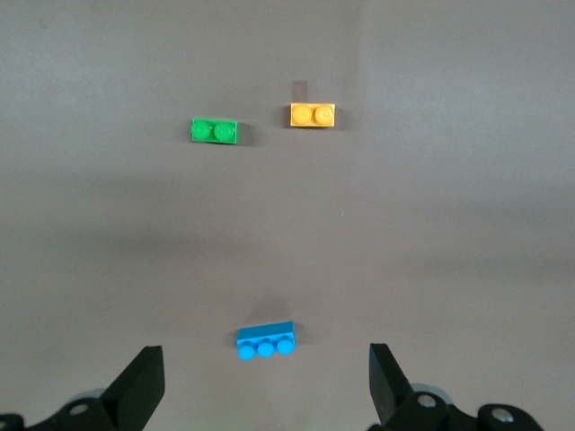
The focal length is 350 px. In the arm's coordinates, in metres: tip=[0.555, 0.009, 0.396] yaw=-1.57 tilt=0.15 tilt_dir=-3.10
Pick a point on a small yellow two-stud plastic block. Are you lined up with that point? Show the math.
Small yellow two-stud plastic block: at (306, 114)
Where the gripper would land: (281, 198)
Error right in the picture: about 0.038 m
Error up in the picture: about 0.125 m
Picture right, in the arm's axes = (cos(yaw), sin(yaw)) = (cos(-1.57), sin(-1.57)) = (0.001, -1.000)
Picture up, in the arm's axes = (-sin(yaw), cos(yaw)) = (1.000, 0.001)
Move = error right * picture right + error up * picture up = 0.038 * (0.001, -1.000) + 0.125 * (1.000, 0.001) = (0.125, -0.038) m
Target = tip + move = (0.555, 0.009) + (0.125, -0.038) = (0.680, -0.029) m
Distance to move = sqrt(0.125^2 + (-0.038)^2) = 0.131 m
Lined up (within 0.02 m)? 0.131 >= 0.02, so no
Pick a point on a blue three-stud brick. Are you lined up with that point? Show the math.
Blue three-stud brick: at (256, 340)
Where the gripper would land: (281, 198)
Error right in the picture: about -0.046 m
Error up in the picture: about -0.228 m
Picture right, in the arm's axes = (cos(yaw), sin(yaw)) = (cos(-1.57), sin(-1.57)) = (0.001, -1.000)
Picture up, in the arm's axes = (-sin(yaw), cos(yaw)) = (1.000, 0.001)
Move = error right * picture right + error up * picture up = -0.046 * (0.001, -1.000) + (-0.228) * (1.000, 0.001) = (-0.228, 0.046) m
Target = tip + move = (0.555, 0.009) + (-0.228, 0.046) = (0.327, 0.055) m
Distance to move = sqrt((-0.228)^2 + 0.046^2) = 0.233 m
Lined up (within 0.02 m)? 0.233 >= 0.02, so no
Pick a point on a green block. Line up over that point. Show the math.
Green block: at (207, 129)
Where the gripper would land: (281, 198)
Error right in the picture: about -0.100 m
Error up in the picture: about 0.107 m
Picture right, in the arm's axes = (cos(yaw), sin(yaw)) = (cos(-1.57), sin(-1.57)) = (0.001, -1.000)
Picture up, in the arm's axes = (-sin(yaw), cos(yaw)) = (1.000, 0.001)
Move = error right * picture right + error up * picture up = -0.100 * (0.001, -1.000) + 0.107 * (1.000, 0.001) = (0.107, 0.100) m
Target = tip + move = (0.555, 0.009) + (0.107, 0.100) = (0.662, 0.109) m
Distance to move = sqrt(0.107^2 + 0.100^2) = 0.146 m
Lined up before the move (within 0.02 m)? 0.146 >= 0.02, so no
